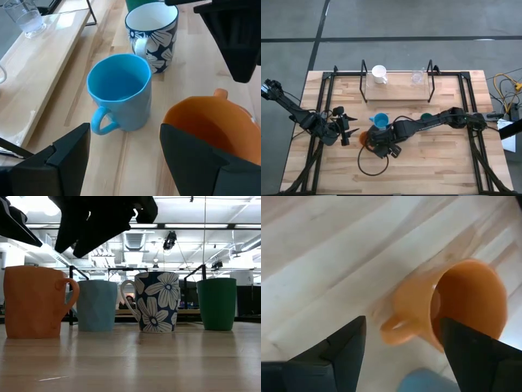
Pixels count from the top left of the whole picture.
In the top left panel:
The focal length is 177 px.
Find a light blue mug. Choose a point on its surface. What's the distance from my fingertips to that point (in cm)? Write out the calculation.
Where the fingertips would meet: pixel (125, 130), depth: about 11.0 cm
Light blue mug: pixel (121, 93), depth: about 31.3 cm
Forward = object depth - fingertip depth = 31.3 - 11.0 = 20.3 cm
Right of the fingertips: about 1.1 cm
Down from the fingertips: about -3.0 cm
Straight-line distance = sqrt(forward^2 + right^2 + down^2) = sqrt(20.3^2 + 1.1^2 + (-3.0)^2) = 20.5 cm
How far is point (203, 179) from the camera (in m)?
0.065
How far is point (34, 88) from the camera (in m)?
0.347
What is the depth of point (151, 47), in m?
0.282
